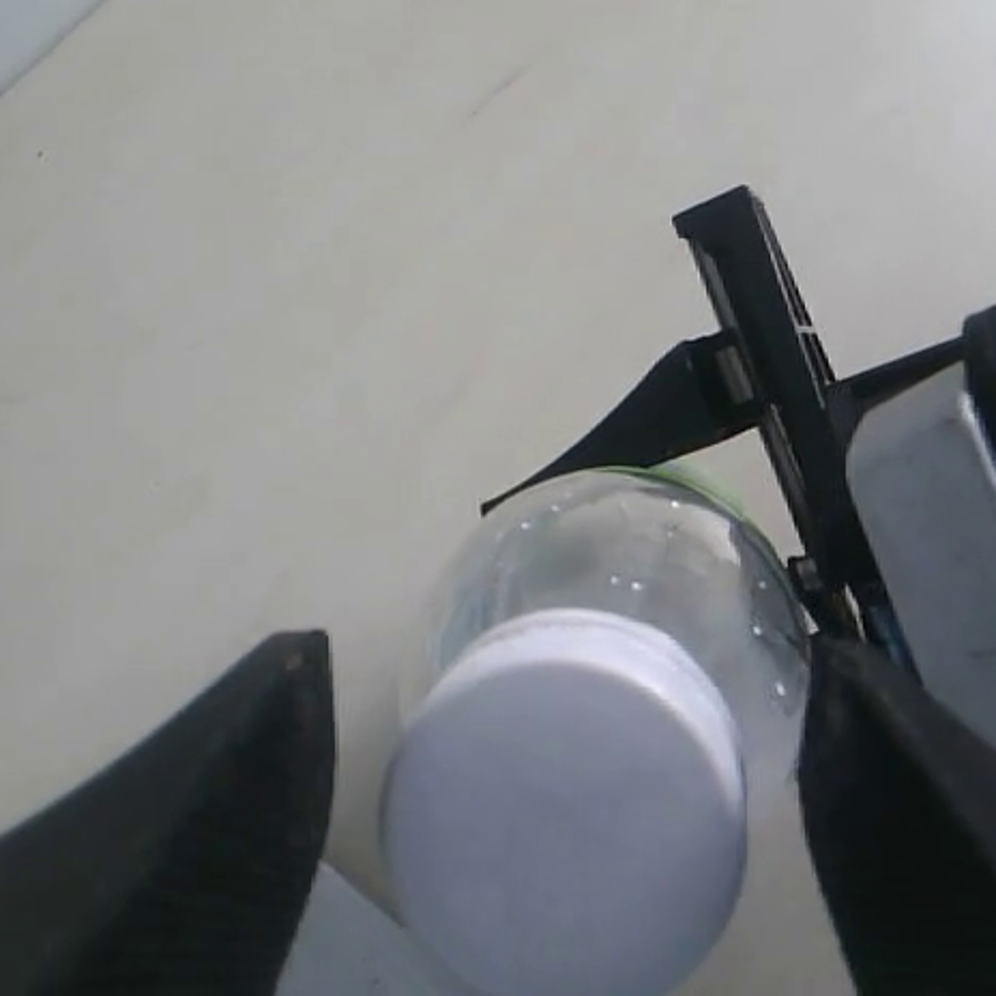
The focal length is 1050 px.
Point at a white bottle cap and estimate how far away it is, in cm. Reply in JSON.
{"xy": [565, 801], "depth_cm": 10.5}
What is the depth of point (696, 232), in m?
0.246
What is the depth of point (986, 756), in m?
0.091
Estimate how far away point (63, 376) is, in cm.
35.7
